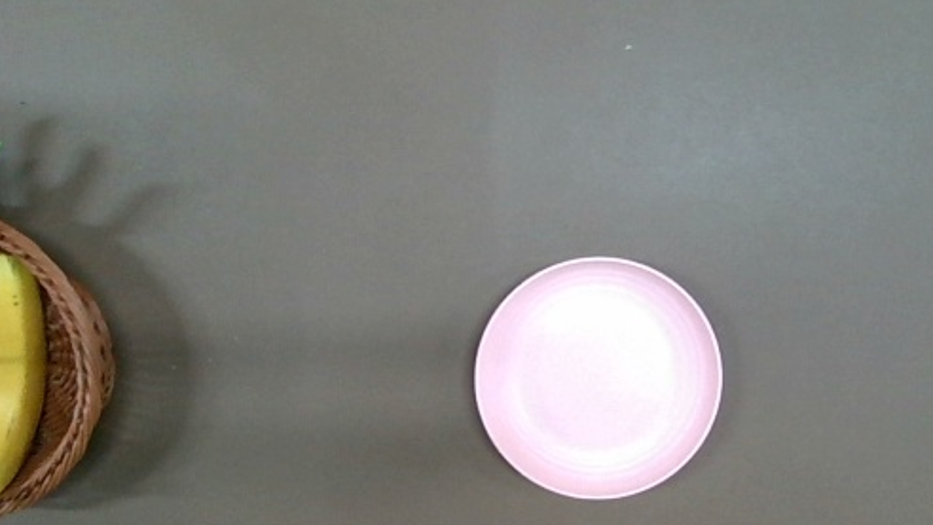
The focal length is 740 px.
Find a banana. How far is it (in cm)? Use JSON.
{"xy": [10, 315], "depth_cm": 53.9}
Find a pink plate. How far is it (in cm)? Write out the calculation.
Pixel: (600, 372)
Edges: (475, 378), (721, 378)
Span in pixels = 721 - 475 = 246 px
True span: about 19.7 cm
Depth = focal length * true span / span in pixels = 740 * 19.7 / 246 = 59.3 cm
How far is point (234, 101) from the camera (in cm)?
58.0
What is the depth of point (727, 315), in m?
0.600
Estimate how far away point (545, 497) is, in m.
0.622
